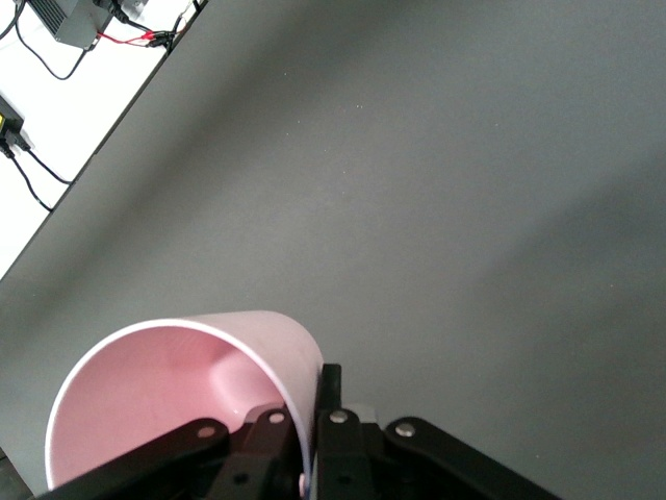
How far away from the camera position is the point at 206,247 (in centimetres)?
62.1

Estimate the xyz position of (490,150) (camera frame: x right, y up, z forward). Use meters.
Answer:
(0.177, 0.115, 0.458)

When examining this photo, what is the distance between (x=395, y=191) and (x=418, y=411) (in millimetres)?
302

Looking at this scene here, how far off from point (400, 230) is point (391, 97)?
0.16 metres

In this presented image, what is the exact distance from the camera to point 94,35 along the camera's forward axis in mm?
612

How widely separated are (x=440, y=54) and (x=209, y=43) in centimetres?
31.5

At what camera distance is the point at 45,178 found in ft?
2.34

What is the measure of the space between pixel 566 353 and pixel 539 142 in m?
0.25

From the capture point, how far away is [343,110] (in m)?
0.51

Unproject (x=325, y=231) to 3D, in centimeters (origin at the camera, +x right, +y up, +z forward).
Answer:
(-1.4, 2.7, 54.7)

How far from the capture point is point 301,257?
56.8cm

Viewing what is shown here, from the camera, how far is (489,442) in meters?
0.52

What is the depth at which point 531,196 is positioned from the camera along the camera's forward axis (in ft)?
1.49

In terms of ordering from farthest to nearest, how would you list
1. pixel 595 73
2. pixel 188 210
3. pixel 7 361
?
pixel 7 361 → pixel 188 210 → pixel 595 73

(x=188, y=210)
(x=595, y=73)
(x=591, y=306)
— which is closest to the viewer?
(x=595, y=73)

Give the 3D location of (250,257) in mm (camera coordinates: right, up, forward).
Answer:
(-127, -9, 597)

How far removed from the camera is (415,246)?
0.51m

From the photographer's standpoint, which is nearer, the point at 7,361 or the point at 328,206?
the point at 328,206

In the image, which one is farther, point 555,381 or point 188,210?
point 188,210

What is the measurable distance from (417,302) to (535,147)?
0.23 meters

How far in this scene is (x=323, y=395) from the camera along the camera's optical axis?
0.449 ft

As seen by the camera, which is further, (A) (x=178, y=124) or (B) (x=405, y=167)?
(A) (x=178, y=124)

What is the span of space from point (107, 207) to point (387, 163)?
1.591ft
